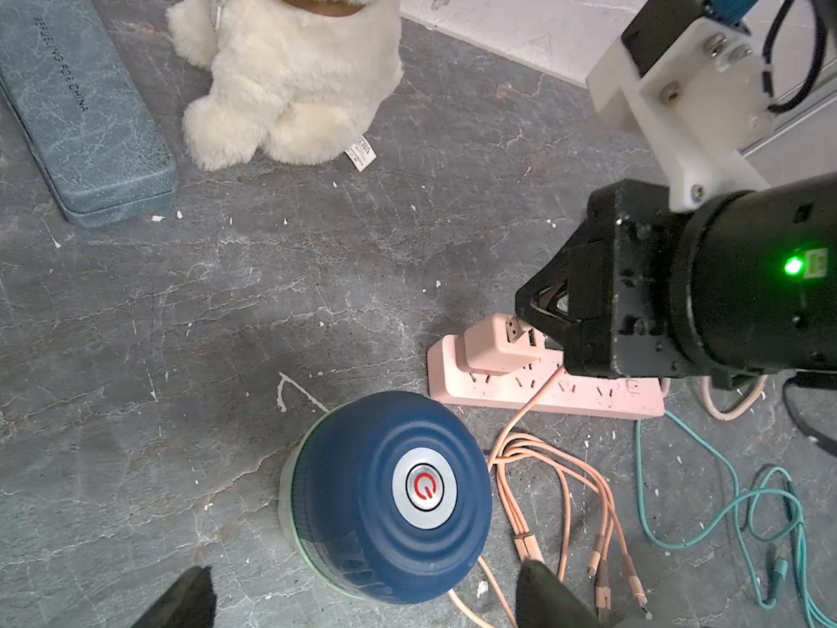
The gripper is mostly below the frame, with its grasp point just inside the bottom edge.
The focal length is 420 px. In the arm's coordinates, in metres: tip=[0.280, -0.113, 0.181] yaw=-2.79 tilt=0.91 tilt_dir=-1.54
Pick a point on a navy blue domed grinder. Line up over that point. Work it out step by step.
Navy blue domed grinder: pixel (384, 490)
Where the gripper would land: (254, 558)
Error right in the picture ≈ 0.030 m
Error up in the picture ≈ 0.026 m
Picture right, in the arm's axes = (cos(yaw), sin(yaw)) = (cos(-2.79), sin(-2.79)) = (-0.939, -0.344)
Picture up, in the arm's axes = (-sin(yaw), cos(yaw)) = (0.344, -0.939)
Move = error right × picture right + error up × picture up = 0.030 × (-0.939, -0.344) + 0.026 × (0.344, -0.939) = (-0.019, -0.035) m
Goal = tip + move = (0.280, -0.113) + (-0.019, -0.035) = (0.261, -0.148) m
Distance to move = √((-0.019)² + (-0.035)²) = 0.040 m
Lined up already (within 0.02 m)? 0.040 ≥ 0.02, so no
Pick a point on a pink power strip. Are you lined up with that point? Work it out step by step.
Pink power strip: pixel (587, 396)
Where the gripper would land: (254, 558)
Error right in the picture ≈ 0.252 m
Error up in the picture ≈ 0.108 m
Picture right, in the arm's axes = (cos(yaw), sin(yaw)) = (cos(-2.79), sin(-2.79)) = (-0.939, -0.344)
Picture up, in the arm's axes = (-sin(yaw), cos(yaw)) = (0.344, -0.939)
Move = error right × picture right + error up × picture up = 0.252 × (-0.939, -0.344) + 0.108 × (0.344, -0.939) = (-0.199, -0.188) m
Goal = tip + move = (0.280, -0.113) + (-0.199, -0.188) = (0.081, -0.301) m
Distance to move = √((-0.199)² + (-0.188)²) = 0.274 m
Lined up (within 0.02 m)? 0.274 ≥ 0.02, so no
